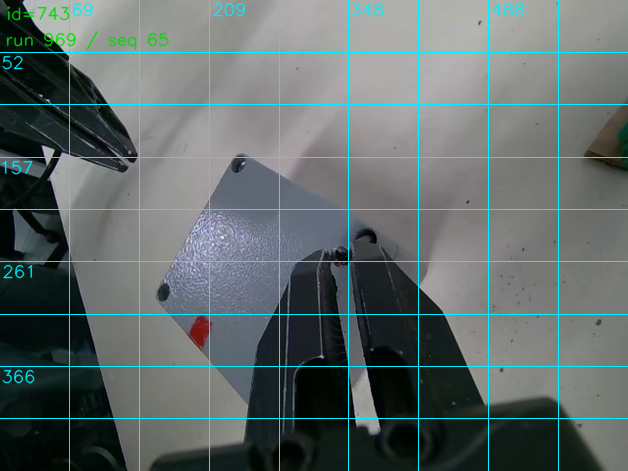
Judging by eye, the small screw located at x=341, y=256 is 124 mm from the camera.
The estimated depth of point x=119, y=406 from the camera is 225 mm.
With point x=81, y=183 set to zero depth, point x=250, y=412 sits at -252 mm.
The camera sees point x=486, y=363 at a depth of 146 mm.
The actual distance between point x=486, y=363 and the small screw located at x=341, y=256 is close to 74 mm.
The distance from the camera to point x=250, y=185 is 151 mm.
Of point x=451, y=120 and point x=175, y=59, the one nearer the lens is point x=451, y=120.
